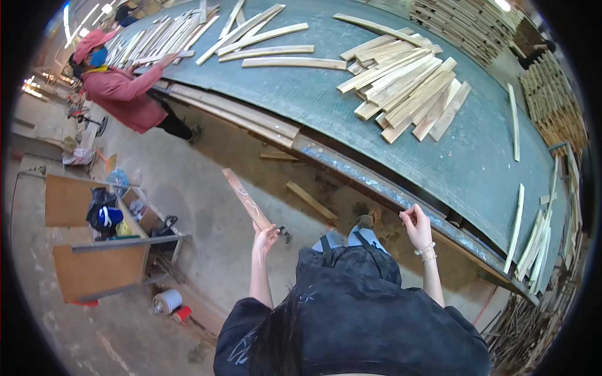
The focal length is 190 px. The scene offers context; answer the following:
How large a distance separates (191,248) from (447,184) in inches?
69.25

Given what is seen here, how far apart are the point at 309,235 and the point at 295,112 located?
0.920 metres

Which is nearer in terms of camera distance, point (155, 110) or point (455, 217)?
point (455, 217)

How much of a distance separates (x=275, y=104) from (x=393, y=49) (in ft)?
1.662

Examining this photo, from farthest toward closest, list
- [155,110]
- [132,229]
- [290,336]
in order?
[132,229], [155,110], [290,336]

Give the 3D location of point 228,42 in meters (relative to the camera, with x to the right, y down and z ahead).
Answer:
(-0.343, -0.697, 0.662)

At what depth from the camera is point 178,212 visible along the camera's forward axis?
4.715ft

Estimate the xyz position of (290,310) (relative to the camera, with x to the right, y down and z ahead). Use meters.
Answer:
(-0.014, 0.150, 0.206)

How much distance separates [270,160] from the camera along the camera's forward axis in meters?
1.389

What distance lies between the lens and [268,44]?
65.8cm

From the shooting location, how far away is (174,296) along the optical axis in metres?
1.168

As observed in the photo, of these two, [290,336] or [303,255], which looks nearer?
[290,336]

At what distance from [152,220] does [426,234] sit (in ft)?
6.104

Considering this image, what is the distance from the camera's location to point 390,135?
52.5 cm

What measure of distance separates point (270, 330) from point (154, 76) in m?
1.096

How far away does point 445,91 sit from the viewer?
0.513 m

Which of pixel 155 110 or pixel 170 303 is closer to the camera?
pixel 155 110

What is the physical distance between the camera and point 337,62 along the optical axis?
1.942 feet

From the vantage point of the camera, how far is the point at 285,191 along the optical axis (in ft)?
4.435

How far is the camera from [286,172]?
1.354 m

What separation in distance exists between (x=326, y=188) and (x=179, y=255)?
1.389 meters

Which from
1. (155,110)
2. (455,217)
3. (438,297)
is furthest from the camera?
(155,110)

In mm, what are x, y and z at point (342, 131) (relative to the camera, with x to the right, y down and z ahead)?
(124, -176, 551)
